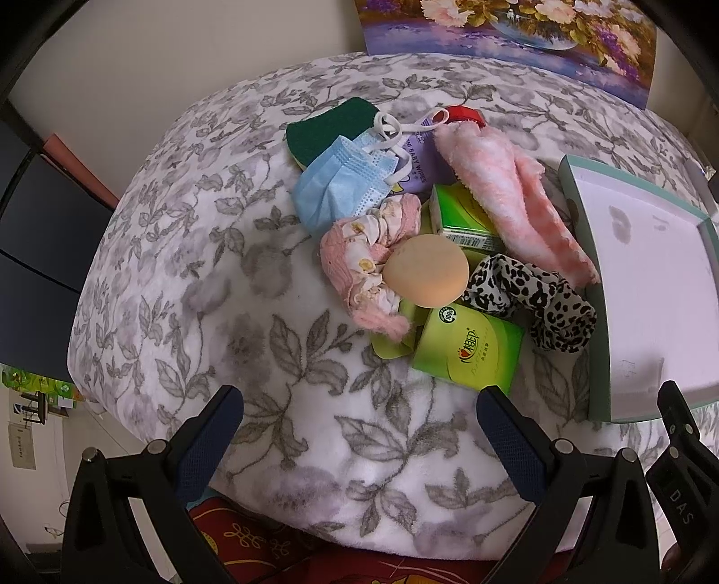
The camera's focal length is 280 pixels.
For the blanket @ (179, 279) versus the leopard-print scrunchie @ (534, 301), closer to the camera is the leopard-print scrunchie.
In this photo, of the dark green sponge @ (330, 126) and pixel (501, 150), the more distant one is the dark green sponge @ (330, 126).
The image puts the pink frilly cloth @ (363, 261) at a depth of 0.162 meters.
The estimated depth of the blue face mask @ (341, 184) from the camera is 0.183 meters.
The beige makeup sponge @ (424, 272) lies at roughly 0.156 meters from the camera.
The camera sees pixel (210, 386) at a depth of 0.213 meters.
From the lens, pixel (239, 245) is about 0.253 meters away.
